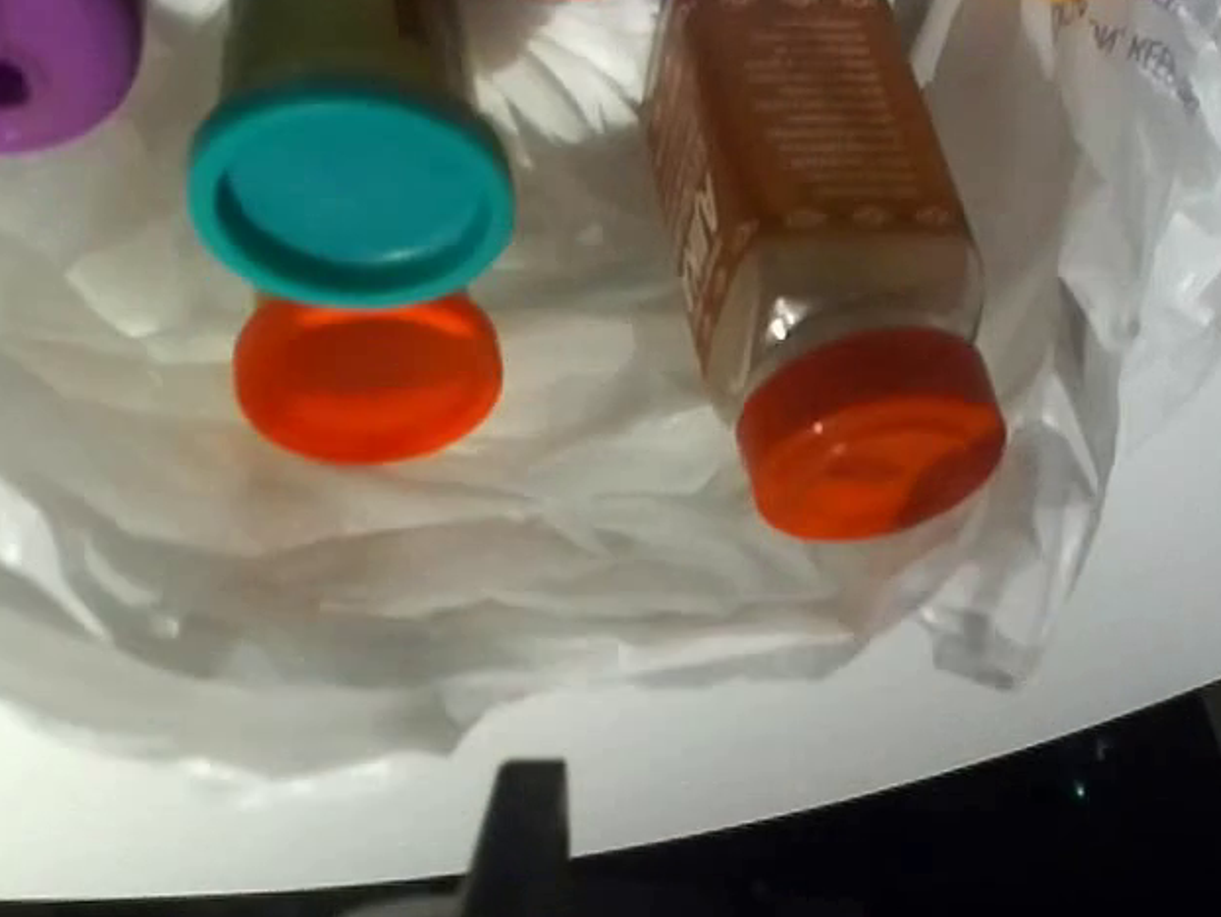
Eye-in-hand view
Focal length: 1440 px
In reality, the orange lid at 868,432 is 4 centimetres wide.
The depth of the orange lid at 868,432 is 24 centimetres.
